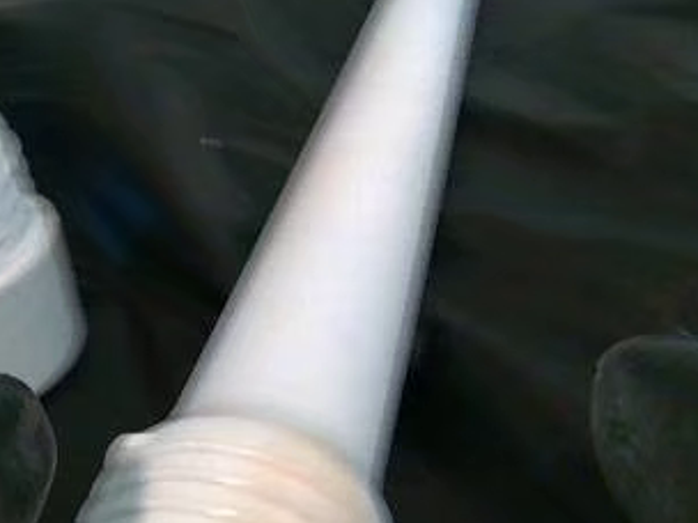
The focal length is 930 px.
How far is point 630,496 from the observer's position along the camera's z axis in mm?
97

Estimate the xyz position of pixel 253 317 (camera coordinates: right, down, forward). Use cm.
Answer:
(-1.7, 1.0, 16.3)

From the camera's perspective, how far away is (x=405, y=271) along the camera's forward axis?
19.2 centimetres

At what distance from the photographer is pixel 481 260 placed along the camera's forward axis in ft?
0.778

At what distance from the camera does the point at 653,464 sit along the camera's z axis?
0.092 m

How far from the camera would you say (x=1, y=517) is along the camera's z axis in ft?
0.277

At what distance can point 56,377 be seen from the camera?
20.2 cm

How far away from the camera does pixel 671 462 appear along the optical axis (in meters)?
0.089

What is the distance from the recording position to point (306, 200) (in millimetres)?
198

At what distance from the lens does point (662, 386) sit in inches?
3.70

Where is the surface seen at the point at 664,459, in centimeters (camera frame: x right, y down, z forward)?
(2.9, 1.9, 9.0)
